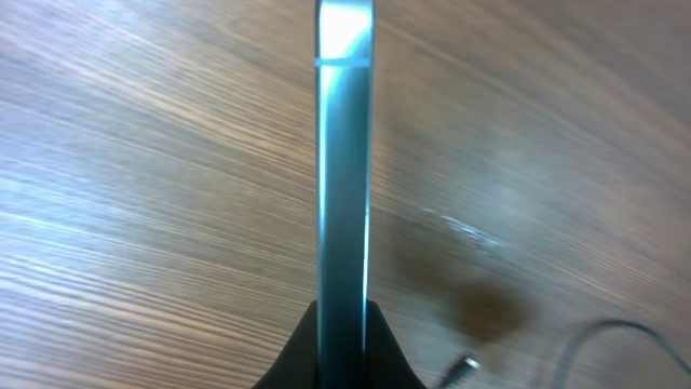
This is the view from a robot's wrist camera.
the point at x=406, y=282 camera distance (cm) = 27.9
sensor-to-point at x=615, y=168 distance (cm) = 27.3
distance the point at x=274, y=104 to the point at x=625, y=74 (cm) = 24.4
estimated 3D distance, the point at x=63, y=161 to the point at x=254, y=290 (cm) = 14.4
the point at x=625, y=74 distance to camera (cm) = 24.4
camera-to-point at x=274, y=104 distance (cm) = 21.1
